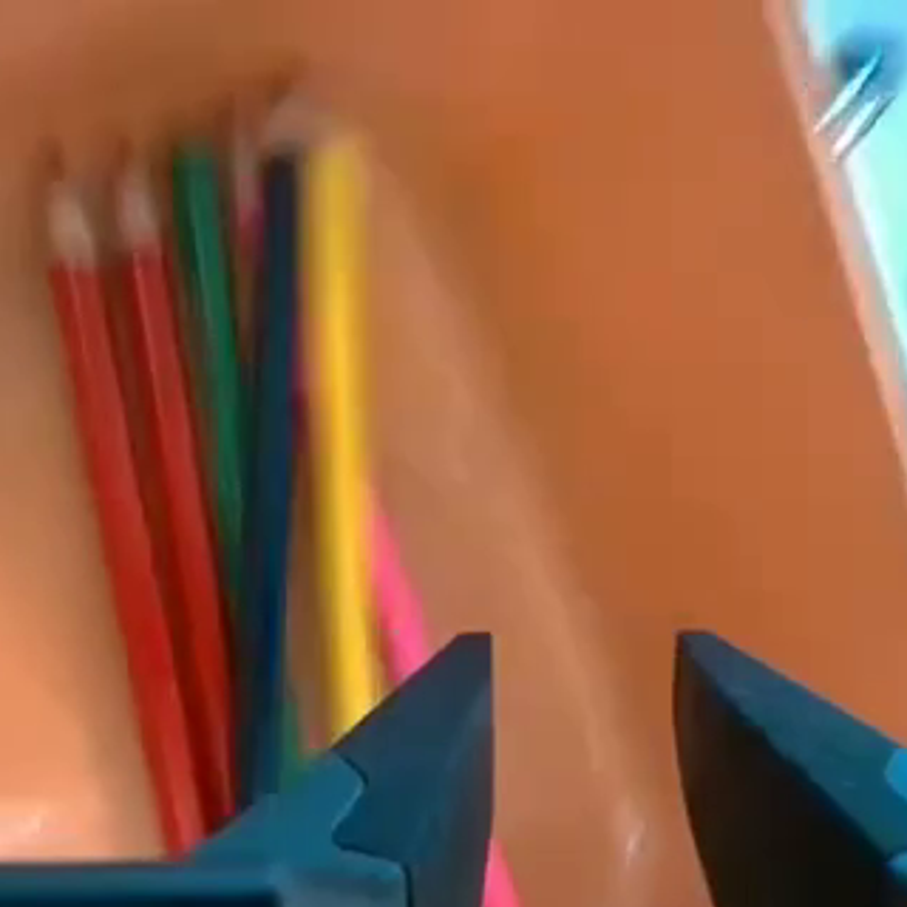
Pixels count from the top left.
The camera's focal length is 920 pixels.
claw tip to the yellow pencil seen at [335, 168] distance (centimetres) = 10.4
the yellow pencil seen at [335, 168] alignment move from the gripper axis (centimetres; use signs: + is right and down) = -4.1, -5.6
